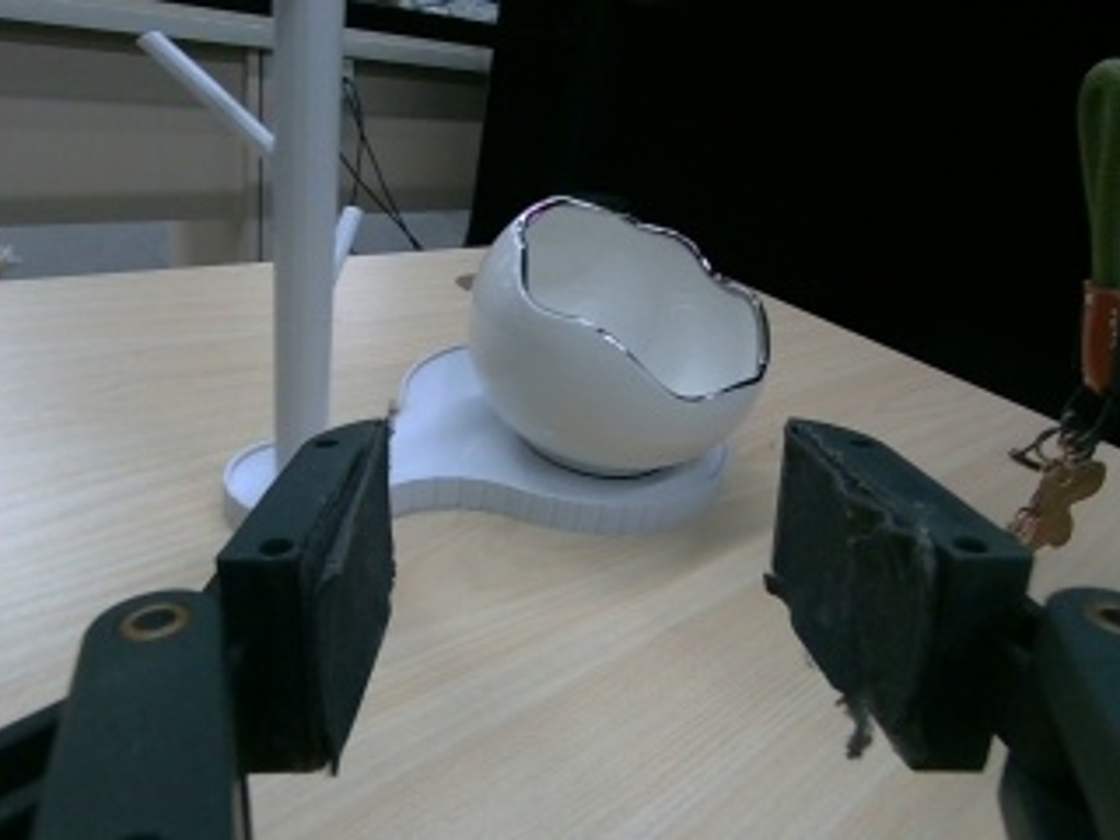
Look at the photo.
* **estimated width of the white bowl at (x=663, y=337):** 12.5 cm
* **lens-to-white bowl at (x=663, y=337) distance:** 38.7 cm
